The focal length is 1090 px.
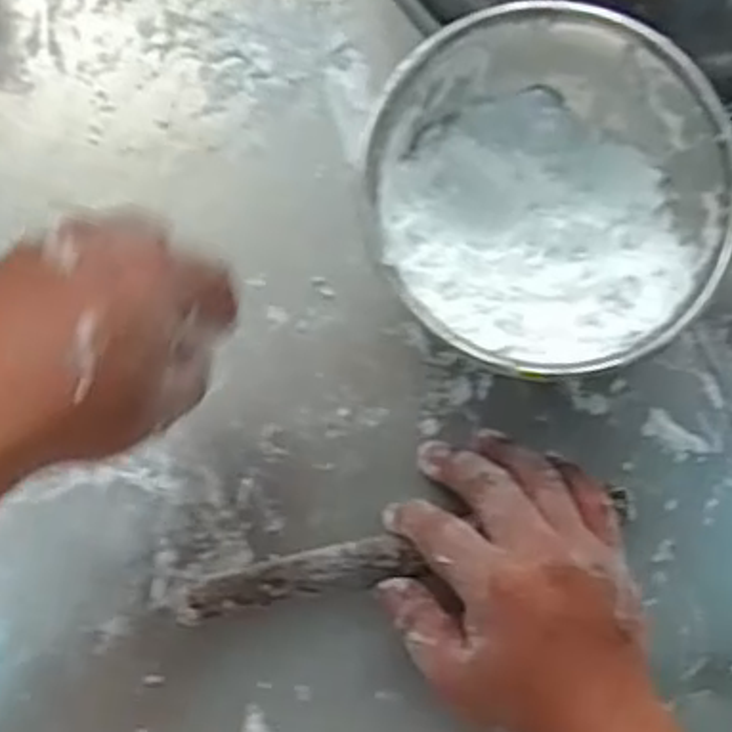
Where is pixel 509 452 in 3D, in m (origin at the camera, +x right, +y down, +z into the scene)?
(0.070, 0.042, 0.528)

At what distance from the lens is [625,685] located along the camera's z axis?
0.470m

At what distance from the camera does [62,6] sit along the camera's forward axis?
0.609 meters

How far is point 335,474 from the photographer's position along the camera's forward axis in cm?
54.9

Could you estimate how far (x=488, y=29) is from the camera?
1.714 ft

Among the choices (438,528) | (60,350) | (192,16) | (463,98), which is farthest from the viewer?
(192,16)

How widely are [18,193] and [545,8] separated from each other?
27.2 centimetres

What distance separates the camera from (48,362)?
386 millimetres

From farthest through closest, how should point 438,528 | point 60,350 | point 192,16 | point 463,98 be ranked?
1. point 192,16
2. point 463,98
3. point 438,528
4. point 60,350

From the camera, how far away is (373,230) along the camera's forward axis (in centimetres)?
50.4

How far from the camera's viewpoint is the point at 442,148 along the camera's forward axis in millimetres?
551

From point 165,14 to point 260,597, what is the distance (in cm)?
30.6

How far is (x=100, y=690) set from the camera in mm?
527

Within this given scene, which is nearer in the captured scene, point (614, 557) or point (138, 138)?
point (614, 557)

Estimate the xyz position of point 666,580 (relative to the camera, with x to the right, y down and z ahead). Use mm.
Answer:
(152, 108, 536)

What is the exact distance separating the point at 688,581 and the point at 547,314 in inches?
6.03

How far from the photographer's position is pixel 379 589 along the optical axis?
52.0 cm

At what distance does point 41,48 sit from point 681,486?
394mm

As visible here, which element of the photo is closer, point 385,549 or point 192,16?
point 385,549

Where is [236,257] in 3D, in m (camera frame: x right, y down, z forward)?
(-0.064, -0.053, 0.575)

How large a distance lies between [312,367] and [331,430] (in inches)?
1.32

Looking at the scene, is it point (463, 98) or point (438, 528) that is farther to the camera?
point (463, 98)

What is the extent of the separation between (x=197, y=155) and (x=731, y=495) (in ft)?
1.061
